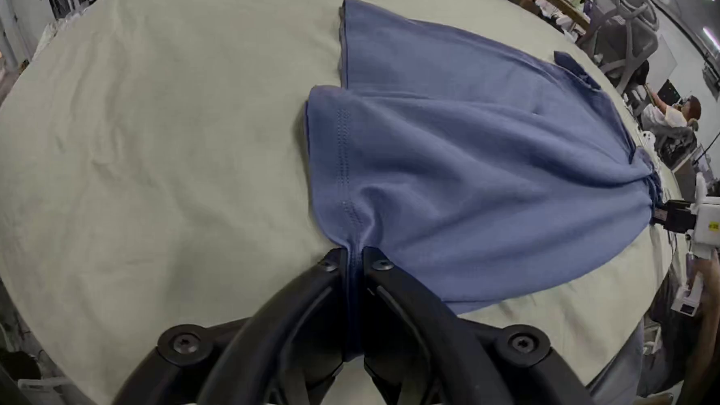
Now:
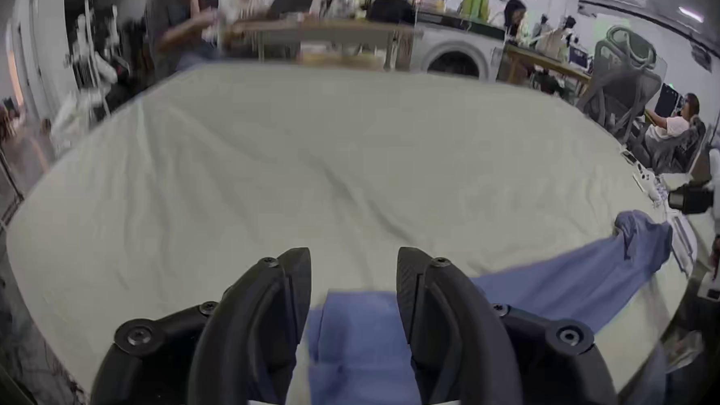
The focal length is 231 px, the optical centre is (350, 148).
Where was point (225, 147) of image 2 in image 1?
out of view
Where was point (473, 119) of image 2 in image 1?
[488, 13]
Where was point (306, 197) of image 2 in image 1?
[304, 27]
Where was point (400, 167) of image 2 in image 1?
[418, 21]
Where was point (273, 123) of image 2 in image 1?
out of view
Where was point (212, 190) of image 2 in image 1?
[184, 29]
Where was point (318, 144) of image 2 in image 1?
out of view
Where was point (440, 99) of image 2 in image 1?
out of view
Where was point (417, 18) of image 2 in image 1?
out of view
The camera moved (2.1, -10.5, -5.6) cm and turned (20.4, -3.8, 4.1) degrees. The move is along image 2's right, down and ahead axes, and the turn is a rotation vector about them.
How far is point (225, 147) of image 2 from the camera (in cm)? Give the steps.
Match in image 1: out of view, so can't triangulate
Depth by eye: about 38.2 cm
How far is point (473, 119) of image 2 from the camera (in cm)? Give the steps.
Match in image 1: (488, 13)
Lens distortion: too large to triangulate
Depth by eye: about 55.4 cm
